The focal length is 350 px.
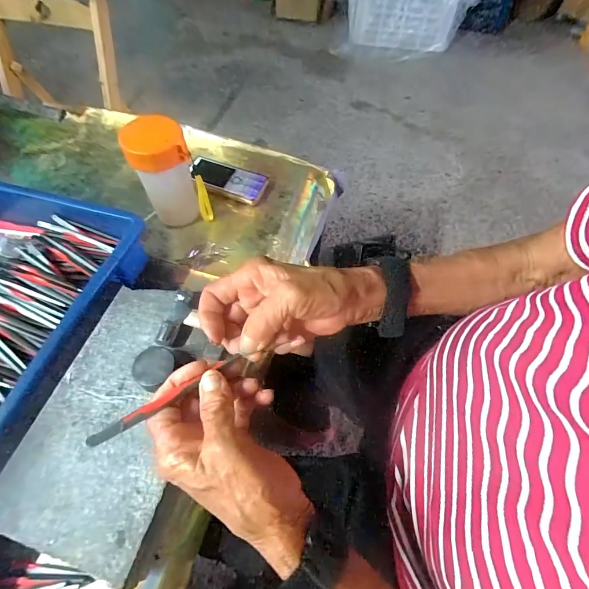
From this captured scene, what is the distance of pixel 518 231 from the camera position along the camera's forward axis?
4.129ft

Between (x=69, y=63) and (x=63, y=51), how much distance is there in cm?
3.1

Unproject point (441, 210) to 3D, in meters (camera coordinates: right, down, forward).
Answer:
(0.536, -0.305, 1.288)

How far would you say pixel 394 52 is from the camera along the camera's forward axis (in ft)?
5.969

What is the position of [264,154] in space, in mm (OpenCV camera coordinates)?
(-49, -230, 578)

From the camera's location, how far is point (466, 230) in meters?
1.234

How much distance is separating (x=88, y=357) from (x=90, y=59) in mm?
1029

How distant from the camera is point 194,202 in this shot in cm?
47.8

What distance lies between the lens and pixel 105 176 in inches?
21.45

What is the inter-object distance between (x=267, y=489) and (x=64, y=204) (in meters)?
0.411

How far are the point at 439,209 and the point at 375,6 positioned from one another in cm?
117.3

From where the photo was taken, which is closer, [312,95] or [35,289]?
[35,289]

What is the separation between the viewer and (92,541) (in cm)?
26.7

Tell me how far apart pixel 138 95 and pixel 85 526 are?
161.6cm

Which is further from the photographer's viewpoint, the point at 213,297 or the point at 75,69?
the point at 75,69

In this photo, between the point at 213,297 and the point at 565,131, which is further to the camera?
the point at 565,131

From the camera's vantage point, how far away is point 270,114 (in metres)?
1.520

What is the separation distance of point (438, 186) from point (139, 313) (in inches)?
50.41

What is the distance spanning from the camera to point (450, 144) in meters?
1.469

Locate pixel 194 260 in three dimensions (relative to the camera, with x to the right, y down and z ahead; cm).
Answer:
(-13.5, -4.6, 47.7)

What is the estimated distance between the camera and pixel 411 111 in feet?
5.235

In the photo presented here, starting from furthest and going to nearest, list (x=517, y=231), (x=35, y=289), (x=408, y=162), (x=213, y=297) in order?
(x=408, y=162) → (x=517, y=231) → (x=35, y=289) → (x=213, y=297)

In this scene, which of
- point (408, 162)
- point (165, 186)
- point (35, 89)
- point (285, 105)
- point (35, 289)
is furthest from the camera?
point (285, 105)
